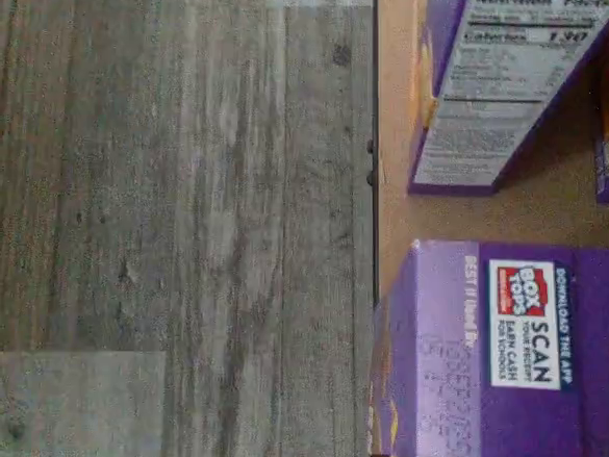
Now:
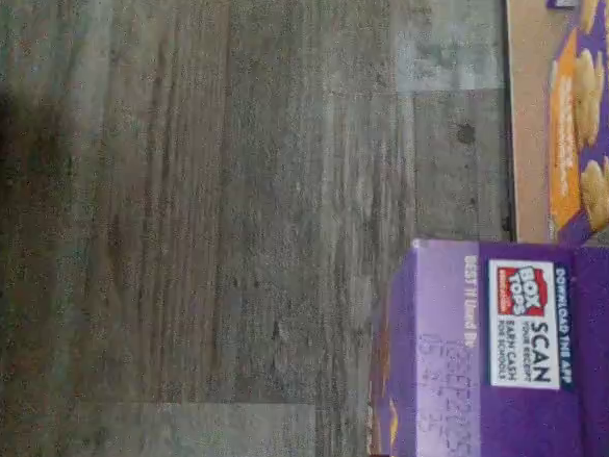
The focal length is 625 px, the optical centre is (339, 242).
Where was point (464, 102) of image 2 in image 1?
[341, 20]
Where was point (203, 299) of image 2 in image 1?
[42, 236]
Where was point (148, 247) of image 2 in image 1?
out of view
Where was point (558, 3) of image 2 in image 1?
out of view
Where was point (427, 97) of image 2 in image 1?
[300, 14]
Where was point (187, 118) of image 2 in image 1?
[30, 34]
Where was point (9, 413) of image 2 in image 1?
out of view
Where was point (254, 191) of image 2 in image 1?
[104, 115]
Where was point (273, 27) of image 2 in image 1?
out of view
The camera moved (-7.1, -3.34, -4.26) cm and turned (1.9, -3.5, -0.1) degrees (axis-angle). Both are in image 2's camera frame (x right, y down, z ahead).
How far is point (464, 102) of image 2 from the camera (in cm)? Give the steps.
Same point in image 1: (341, 20)
Lens distortion: small
Corrected for the turn = (341, 20) rotated by (-1.9, 3.5, 0.1) degrees = (379, 43)
Parallax in x = 379 − 464 = -85 px
Pixels from centre = 379 − 339 = 40 px
Depth = (focal length × move right − pixels from centre × move ahead) ÷ parallax = (625 × (-7.1) − 40 × (-4.26)) ÷ (-85) = (-4437.5 − (-170.4)) ÷ (-85) = -4267.1 ÷ (-85) = 50.2 cm
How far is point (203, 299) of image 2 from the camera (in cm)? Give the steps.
Same point in image 1: (42, 236)
Lens distortion: small
Corrected for the turn = (42, 236) rotated by (-1.9, 3.5, 0.1) degrees = (87, 256)
Parallax in x = 87 − 203 = -116 px
Pixels from centre = 87 − 339 = -252 px
Depth = (focal length × move right − pixels from centre × move ahead) ÷ parallax = (625 × (-7.1) − (-252) × (-4.26)) ÷ (-116) = (-4437.5 − 1073.52) ÷ (-116) = -5511.02 ÷ (-116) = 47.5 cm
